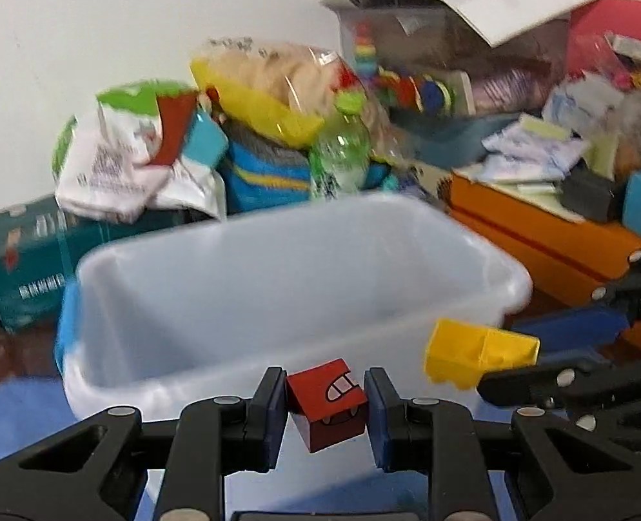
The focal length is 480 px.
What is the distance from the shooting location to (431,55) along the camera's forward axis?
62.4 cm

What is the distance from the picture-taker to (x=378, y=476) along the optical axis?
1.027 ft

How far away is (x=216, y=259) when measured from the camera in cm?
37.2

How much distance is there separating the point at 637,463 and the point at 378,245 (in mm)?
357

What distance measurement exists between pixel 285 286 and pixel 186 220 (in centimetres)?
21.7

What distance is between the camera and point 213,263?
14.67 inches

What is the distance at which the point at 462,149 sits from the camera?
670mm

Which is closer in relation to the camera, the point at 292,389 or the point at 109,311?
the point at 292,389

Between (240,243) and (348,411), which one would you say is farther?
(240,243)

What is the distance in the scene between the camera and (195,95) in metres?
0.52

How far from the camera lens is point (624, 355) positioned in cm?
40.9

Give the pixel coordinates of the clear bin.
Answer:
(259, 289)

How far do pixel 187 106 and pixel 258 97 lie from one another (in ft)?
0.28

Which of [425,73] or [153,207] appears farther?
[425,73]

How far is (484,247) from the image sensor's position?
31.3cm

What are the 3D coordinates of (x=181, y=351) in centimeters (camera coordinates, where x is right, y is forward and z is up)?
(-11.7, 38.9, -7.7)

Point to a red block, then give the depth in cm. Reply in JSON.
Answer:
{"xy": [327, 403], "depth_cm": 13.5}

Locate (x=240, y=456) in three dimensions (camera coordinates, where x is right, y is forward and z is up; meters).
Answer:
(-0.018, 0.098, -0.043)

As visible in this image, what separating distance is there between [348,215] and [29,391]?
0.34 meters
